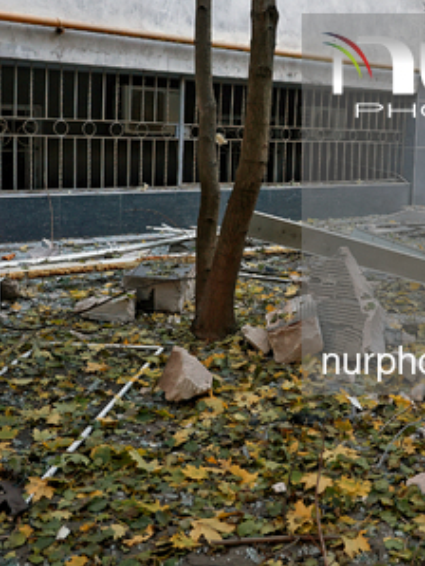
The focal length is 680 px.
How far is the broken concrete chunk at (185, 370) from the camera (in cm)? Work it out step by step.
Endpoints: (176, 345), (176, 402)
Actual size ~ 30.5 cm
Apparent size = 402 - 345 = 57 px
Distance from the camera = focal length * actual size / apparent size = 680 * 30.5 / 57 = 363.9 cm
